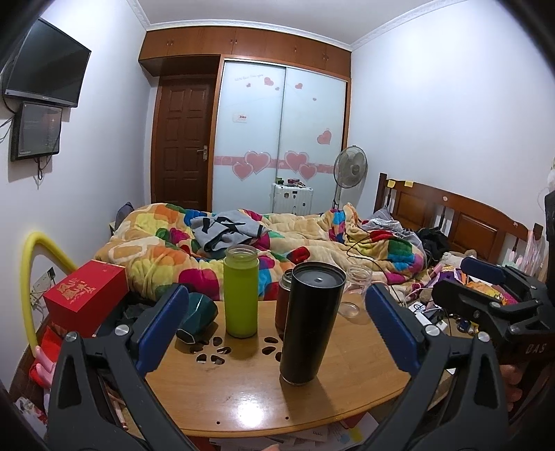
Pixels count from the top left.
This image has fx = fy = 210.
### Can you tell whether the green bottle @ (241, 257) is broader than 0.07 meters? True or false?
False.

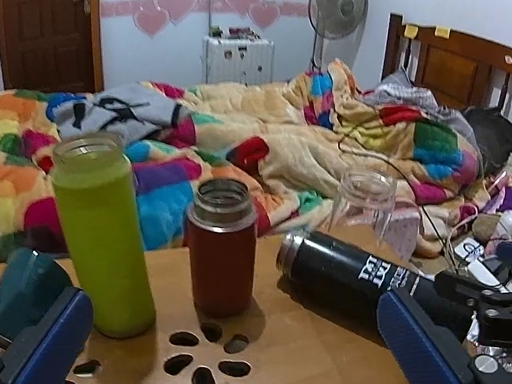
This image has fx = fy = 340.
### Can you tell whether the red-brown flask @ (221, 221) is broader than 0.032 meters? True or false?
True.

